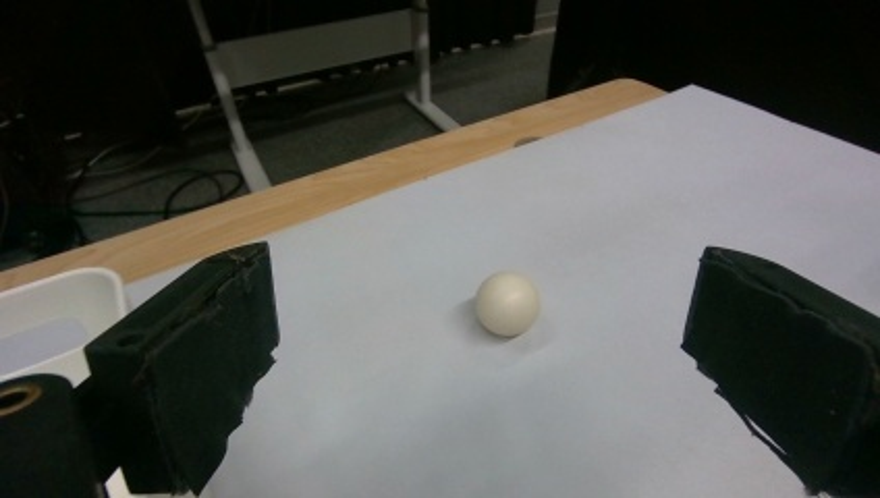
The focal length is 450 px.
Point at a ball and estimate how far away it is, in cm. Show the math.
Position in the image: (507, 303)
Edges: (474, 305), (540, 305)
Apparent size = 540 - 474 = 66 px
Real size ≈ 4.0 cm
Distance from the camera = focal length * real size / apparent size = 450 * 4.0 / 66 = 27.3 cm
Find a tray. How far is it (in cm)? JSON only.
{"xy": [52, 312], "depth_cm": 20.5}
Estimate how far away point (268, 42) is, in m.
1.517
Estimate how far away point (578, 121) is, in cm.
54.9
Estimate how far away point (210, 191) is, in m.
1.512
